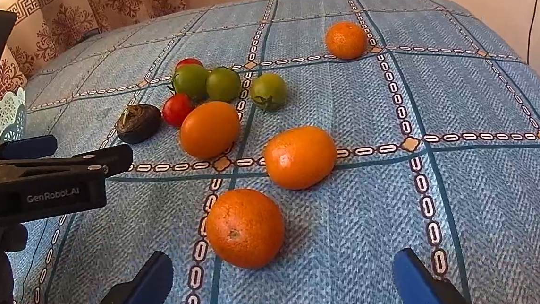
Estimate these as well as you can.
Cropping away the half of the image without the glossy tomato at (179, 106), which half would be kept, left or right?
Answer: left
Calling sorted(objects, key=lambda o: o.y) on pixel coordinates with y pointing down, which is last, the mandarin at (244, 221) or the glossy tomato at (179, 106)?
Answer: the mandarin
